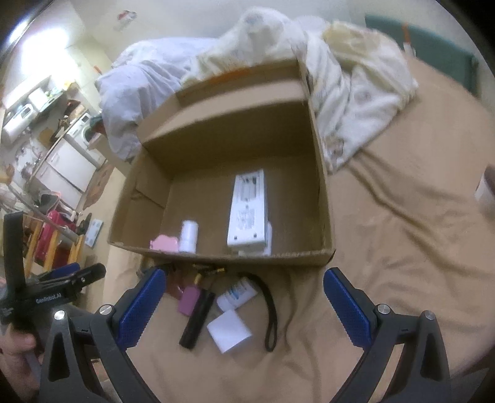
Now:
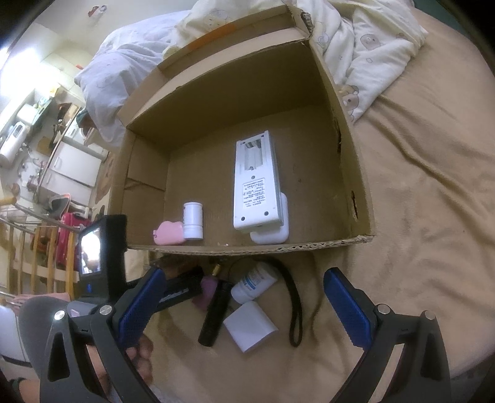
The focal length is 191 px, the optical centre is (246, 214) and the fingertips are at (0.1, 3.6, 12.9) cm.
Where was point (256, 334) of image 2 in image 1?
[236, 337]
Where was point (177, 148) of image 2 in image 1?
[180, 173]
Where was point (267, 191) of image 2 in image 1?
[257, 219]
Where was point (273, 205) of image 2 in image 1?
[261, 230]
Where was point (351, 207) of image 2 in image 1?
[323, 238]
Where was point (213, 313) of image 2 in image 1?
[195, 319]
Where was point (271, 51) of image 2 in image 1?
[276, 105]
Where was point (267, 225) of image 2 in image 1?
[254, 246]
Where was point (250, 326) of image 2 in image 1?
[231, 331]
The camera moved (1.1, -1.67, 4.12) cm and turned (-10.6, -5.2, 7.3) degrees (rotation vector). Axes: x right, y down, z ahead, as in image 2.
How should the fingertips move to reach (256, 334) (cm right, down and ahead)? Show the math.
Match in image 1: (236, 337)
Lens distortion: noticeable, but triangulation still works here
With the camera's turn undone = (236, 337) rotated by (10.6, 5.2, -7.3) degrees = (266, 291)
Shift in y = 291 - 334 = -43 px
Pixels from centre = 291 - 214 = 77 px
Depth = (focal length × move down - pixels from centre × move ahead) / shift = (191 × (-1.67) - 77 × 4.12) / (-43) = (-318.97 - 317.24) / (-43) = -636.21 / (-43) = 14.8 cm
Right of the camera ≈ 1.0 cm
Down from the camera ≈ 10.7 cm
From the fingertips = (right, down, depth) - fingertips = (1.0, 10.7, 14.8) - (0.1, 3.6, 12.9) = (0.9, 7.1, 1.9) cm
Between the fingers? no
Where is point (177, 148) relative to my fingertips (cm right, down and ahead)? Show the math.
Match in image 1: (180, 173)
Lens distortion: too large to triangulate
Depth by eye ≈ 31.0 cm
Right of the camera ≈ -12.4 cm
Down from the camera ≈ -11.8 cm
From the fingertips = (right, down, depth) - fingertips = (-12.4, -11.8, 31.0) - (0.1, 3.6, 12.9) = (-12.5, -15.4, 18.1) cm
Between the fingers? no
